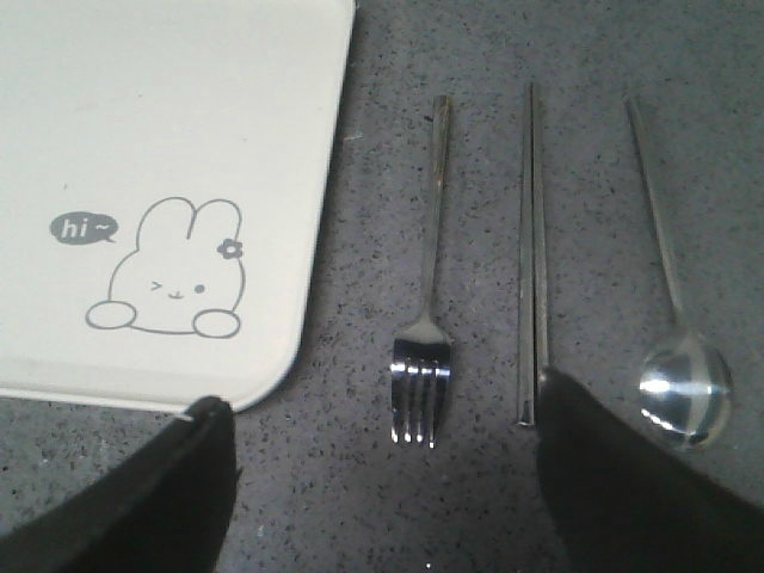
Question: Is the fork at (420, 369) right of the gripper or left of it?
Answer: My answer: right.

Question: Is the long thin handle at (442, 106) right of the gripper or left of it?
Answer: My answer: right.

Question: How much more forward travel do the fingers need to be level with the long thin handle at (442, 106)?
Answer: 22.9 cm.

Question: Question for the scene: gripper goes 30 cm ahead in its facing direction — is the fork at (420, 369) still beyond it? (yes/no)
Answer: No

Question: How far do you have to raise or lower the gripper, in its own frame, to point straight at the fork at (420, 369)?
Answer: The gripper's vertical error to the fork at (420, 369), expressed in its own frame, is 5.4 cm down.

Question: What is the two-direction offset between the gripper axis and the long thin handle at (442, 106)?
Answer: It's 2.9 cm right and 4.3 cm up in the gripper's frame.

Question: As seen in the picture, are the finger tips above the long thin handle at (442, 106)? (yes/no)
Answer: No.

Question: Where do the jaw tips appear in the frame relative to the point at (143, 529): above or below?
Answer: The jaw tips appear above the point at (143, 529) in the frame.

